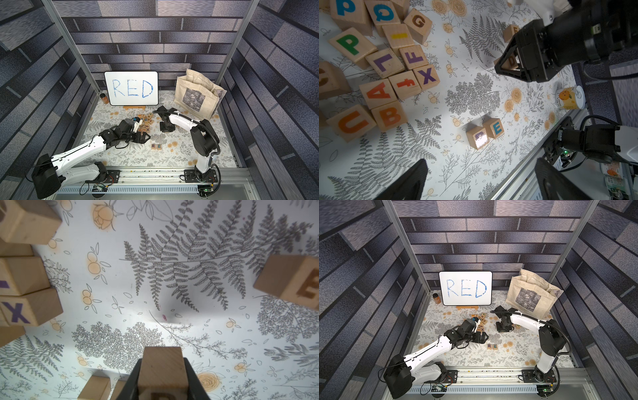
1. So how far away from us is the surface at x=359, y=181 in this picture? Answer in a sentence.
Relative to the camera, the surface at x=359, y=181 sits at a depth of 5.7 inches.
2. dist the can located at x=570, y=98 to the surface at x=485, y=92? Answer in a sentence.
The estimated distance from the surface at x=485, y=92 to the can located at x=570, y=98 is 12.4 inches.
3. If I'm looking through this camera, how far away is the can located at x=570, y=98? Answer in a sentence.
The camera sees the can located at x=570, y=98 at a depth of 14.8 inches.
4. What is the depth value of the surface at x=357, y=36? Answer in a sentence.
The depth of the surface at x=357, y=36 is 5.3 inches.
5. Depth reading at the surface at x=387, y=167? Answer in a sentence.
The camera sees the surface at x=387, y=167 at a depth of 6.3 inches.
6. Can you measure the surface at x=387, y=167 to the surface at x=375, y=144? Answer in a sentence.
A straight line from the surface at x=387, y=167 to the surface at x=375, y=144 would be 1.4 inches long.
